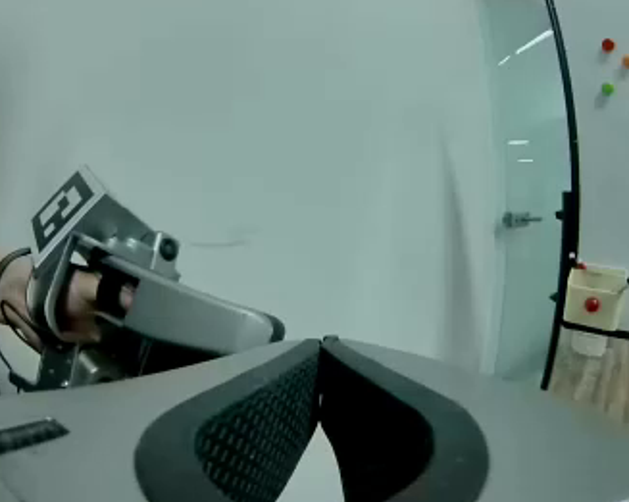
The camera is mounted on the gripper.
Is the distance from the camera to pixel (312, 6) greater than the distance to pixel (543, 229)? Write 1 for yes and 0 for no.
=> 0
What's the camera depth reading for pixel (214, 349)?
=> 0.134 m.
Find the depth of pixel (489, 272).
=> 1.233 m.
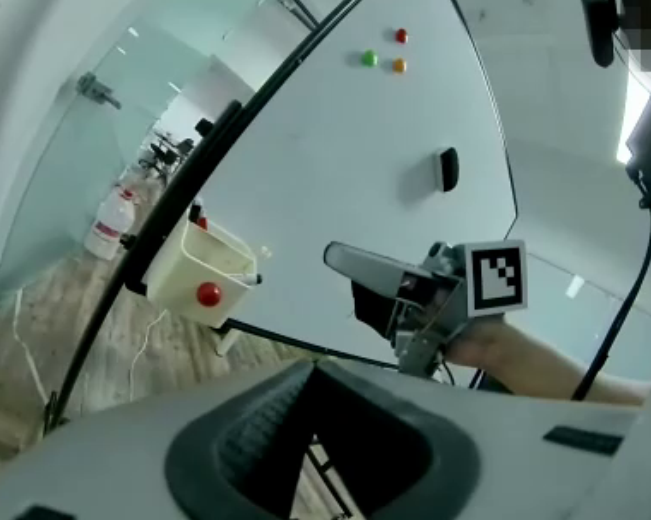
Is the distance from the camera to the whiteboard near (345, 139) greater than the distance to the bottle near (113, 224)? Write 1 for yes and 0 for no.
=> 0
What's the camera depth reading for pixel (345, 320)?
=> 0.663 m.
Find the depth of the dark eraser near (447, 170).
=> 0.580 m.
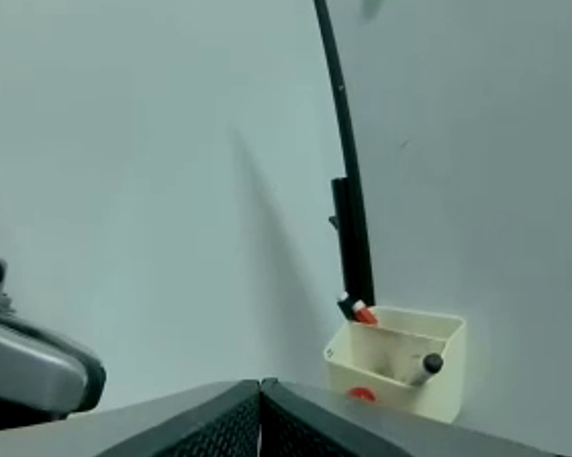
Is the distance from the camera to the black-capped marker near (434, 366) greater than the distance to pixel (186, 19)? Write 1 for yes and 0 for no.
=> 0
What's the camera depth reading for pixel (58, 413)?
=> 0.097 m.
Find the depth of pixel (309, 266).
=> 0.934 m.
